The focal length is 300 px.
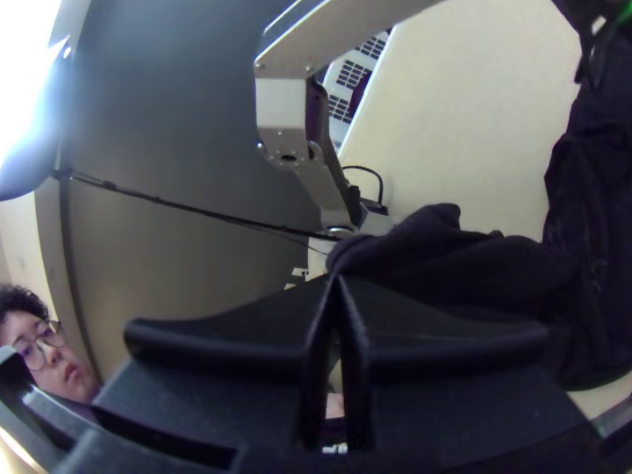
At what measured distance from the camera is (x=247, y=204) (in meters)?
1.75

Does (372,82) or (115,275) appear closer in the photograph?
(372,82)

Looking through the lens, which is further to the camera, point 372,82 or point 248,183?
point 248,183

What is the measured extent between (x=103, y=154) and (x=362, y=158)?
1525mm

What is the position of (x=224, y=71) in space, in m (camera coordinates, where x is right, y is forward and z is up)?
(-0.483, 1.314, 0.820)

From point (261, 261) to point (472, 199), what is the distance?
181.9 centimetres

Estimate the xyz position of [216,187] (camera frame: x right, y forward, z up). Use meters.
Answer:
(-0.573, 1.647, 0.272)

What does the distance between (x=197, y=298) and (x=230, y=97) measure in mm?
1433

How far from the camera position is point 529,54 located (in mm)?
279

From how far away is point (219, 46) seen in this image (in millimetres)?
1237

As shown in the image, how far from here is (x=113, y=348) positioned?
7.157 ft

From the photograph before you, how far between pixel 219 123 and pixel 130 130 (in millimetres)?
525

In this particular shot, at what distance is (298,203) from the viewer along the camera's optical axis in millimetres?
1839

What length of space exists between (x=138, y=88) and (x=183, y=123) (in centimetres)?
33.6

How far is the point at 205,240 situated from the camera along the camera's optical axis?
1.87m

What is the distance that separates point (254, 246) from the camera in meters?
2.00

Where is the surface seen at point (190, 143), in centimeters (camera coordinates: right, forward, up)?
(-68.5, 147.7, 48.6)

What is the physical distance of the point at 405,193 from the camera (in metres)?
0.51

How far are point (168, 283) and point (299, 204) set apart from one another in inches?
43.65

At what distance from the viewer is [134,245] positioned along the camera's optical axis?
1.76 metres

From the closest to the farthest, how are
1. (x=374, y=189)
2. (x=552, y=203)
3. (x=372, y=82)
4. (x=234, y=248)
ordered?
1. (x=552, y=203)
2. (x=374, y=189)
3. (x=372, y=82)
4. (x=234, y=248)

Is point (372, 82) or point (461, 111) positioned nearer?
point (461, 111)

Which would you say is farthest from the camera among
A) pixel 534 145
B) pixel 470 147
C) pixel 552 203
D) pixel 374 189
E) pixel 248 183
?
pixel 248 183
